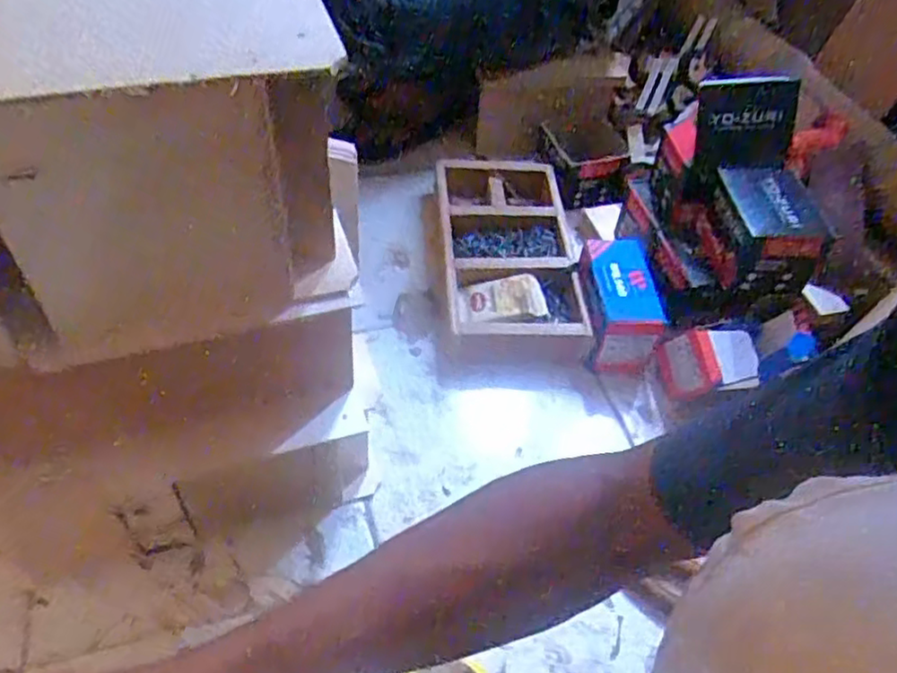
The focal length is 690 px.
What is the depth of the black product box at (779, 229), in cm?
77.5
